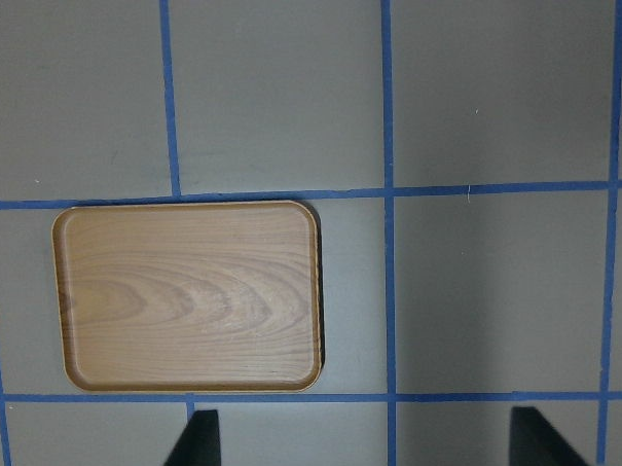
(1) How far the fingers are from the tray at (185, 297)?
A: 125 millimetres B: 232 millimetres C: 433 millimetres
Solution: C
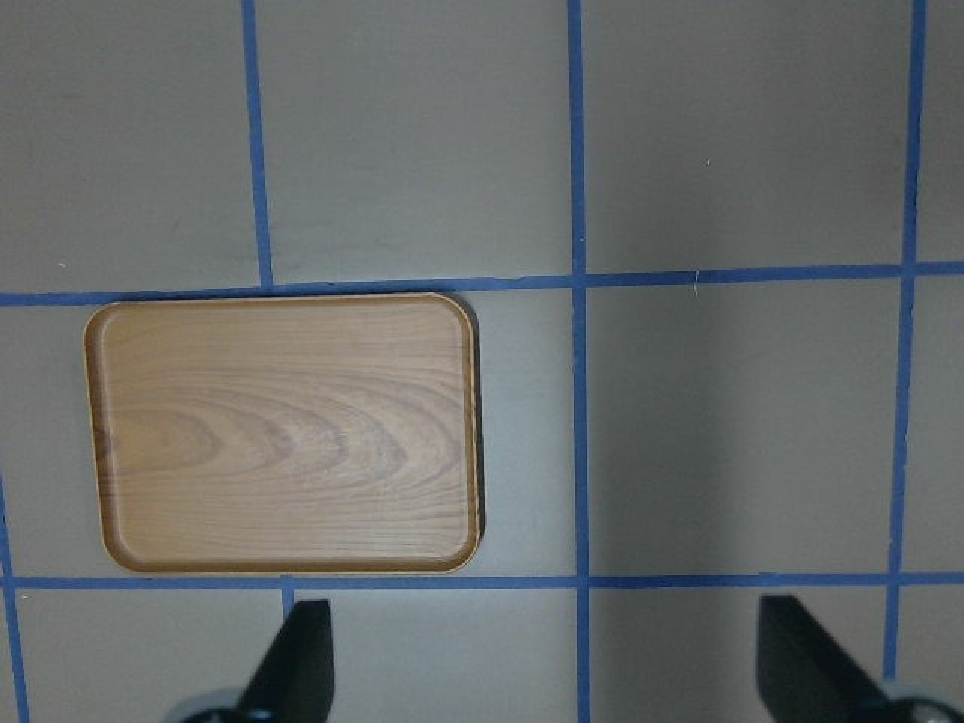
(2) How far the fingers are from the tray at (279, 436)?
A: 991 millimetres B: 655 millimetres C: 433 millimetres
Solution: C
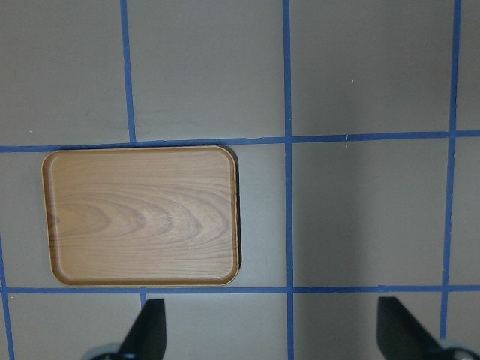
(3) How far the fingers are from the tray at (139, 217)?
A: 433 millimetres B: 217 millimetres
Solution: A
